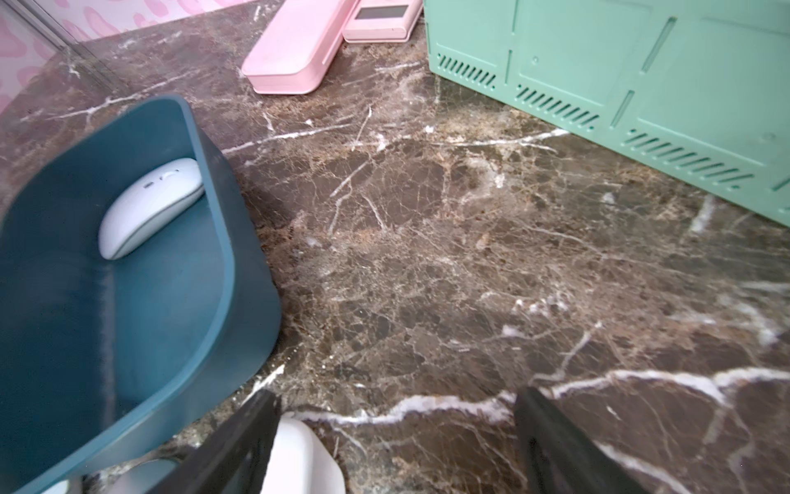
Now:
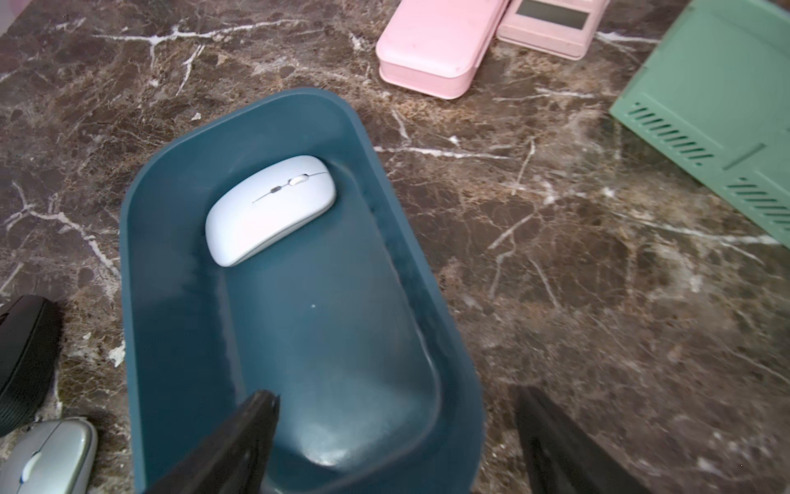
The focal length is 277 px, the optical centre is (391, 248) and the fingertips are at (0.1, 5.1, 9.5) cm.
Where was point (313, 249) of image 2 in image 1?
[187, 231]
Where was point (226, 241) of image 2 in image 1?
[109, 237]
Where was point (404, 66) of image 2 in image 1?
[262, 75]
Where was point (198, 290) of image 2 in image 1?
[83, 290]
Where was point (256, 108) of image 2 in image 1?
[119, 120]
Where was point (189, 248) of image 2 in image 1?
[79, 249]
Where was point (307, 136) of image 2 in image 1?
[176, 139]
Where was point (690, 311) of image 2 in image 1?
[495, 204]
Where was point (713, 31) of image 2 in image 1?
out of view
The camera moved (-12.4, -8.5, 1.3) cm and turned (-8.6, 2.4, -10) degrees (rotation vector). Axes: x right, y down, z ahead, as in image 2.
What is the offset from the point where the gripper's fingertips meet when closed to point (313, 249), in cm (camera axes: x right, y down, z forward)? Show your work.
In image 1: (187, 231)
Lens distortion: small
Corrected for the turn = (187, 231) rotated by (8.6, -2.4, 10) degrees = (172, 149)
Parallax in x = 172 - 313 = -141 px
Pixels from centre = 172 - 391 = -219 px
Depth = (focal length * move right - pixels from centre * move ahead) / parallax = (277 * (-12.4) - (-219) * 1.3) / (-141) = (-3434.8 - (-284.7)) / (-141) = -3150.1 / (-141) = 22.3 cm
Right of the camera = (x - centre x) * depth / focal length = (313 - 391) * 22.3 / 277 = -6.3 cm
Down from the camera = (y - centre y) * depth / focal length = (249 - 248) * 22.3 / 277 = 0.1 cm
From the fingertips = (right, down, depth) - fingertips = (-6.3, 0.1, 22.3) - (0.1, 5.1, 9.5) = (-6.4, -5.0, 12.8) cm
Would the fingertips close on that exact spot? no
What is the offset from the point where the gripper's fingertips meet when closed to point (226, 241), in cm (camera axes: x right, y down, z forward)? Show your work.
In image 1: (109, 237)
Lens distortion: small
Corrected for the turn = (109, 237) rotated by (8.6, -2.4, 10) degrees = (85, 139)
Parallax in x = 85 - 226 = -141 px
Pixels from centre = 85 - 391 = -306 px
Depth = (focal length * move right - pixels from centre * move ahead) / parallax = (277 * (-12.4) - (-306) * 1.3) / (-141) = (-3434.8 - (-397.8)) / (-141) = -3037 / (-141) = 21.5 cm
Right of the camera = (x - centre x) * depth / focal length = (226 - 391) * 21.5 / 277 = -12.8 cm
Down from the camera = (y - centre y) * depth / focal length = (241 - 248) * 21.5 / 277 = -0.5 cm
From the fingertips = (right, down, depth) - fingertips = (-12.8, -0.5, 21.5) - (0.1, 5.1, 9.5) = (-12.9, -5.6, 12.0) cm
Would the fingertips close on that exact spot? no
